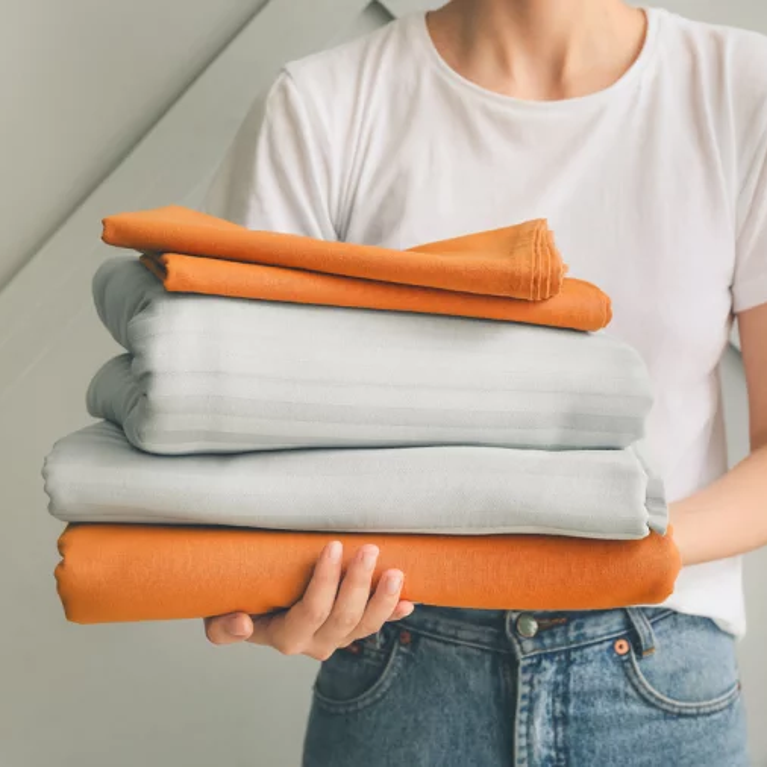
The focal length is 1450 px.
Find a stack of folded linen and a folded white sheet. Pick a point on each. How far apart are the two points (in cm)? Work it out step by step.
Stack of folded linen: pixel (353, 426), depth ≈ 86.8 cm
Folded white sheet: pixel (361, 487), depth ≈ 86.1 cm
Gap in the image plane ≈ 3.6 cm
Depth gap = 86.8 − 86.1 = 0.7 cm
Total distance = √(gap in the image plane² + depth gap²) = √(3.6² + 0.7²) = 3.7 cm
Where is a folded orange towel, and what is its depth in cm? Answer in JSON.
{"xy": [291, 557], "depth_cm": 86.7}
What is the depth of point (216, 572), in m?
0.859
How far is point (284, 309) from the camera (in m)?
0.869
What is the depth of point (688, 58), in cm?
111.0
